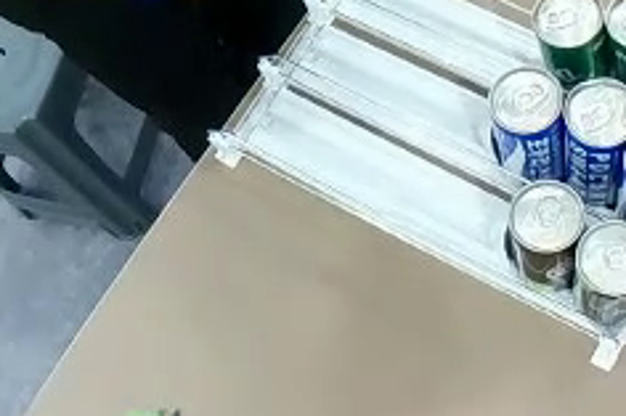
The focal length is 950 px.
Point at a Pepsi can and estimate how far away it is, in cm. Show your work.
Location: (526, 104)
Edges: (493, 126), (562, 122)
Size in the image = sqrt((562 - 493)**2 + (126 - 122)**2) = 69 px
True size ~ 4.7 cm
Distance = focal length * true size / size in the image = 950 * 4.7 / 69 = 64.7 cm
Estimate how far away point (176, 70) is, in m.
1.06
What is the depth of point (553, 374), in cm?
71.5
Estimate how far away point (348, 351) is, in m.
0.74
